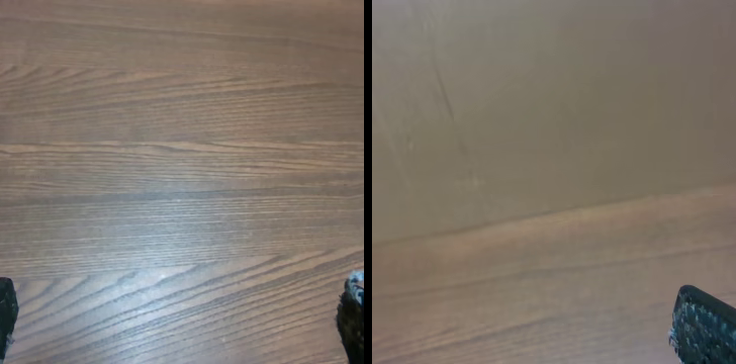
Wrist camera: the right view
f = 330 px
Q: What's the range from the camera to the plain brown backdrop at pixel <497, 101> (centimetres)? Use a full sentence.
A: The distance from the camera to the plain brown backdrop at pixel <497, 101> is 58.9 cm.
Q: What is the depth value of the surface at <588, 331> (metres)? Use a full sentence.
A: The z-distance from the camera to the surface at <588, 331> is 0.465 m.
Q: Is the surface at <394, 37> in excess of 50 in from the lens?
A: No
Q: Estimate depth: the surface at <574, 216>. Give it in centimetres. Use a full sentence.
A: In camera coordinates, the surface at <574, 216> has a depth of 69.0 cm.
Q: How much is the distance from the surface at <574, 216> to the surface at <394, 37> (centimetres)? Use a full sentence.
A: The surface at <394, 37> lies at a distance from the surface at <574, 216> of about 47.1 cm.
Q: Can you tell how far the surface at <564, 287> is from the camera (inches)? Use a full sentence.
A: In this image, the depth of the surface at <564, 287> is roughly 21.2 in.
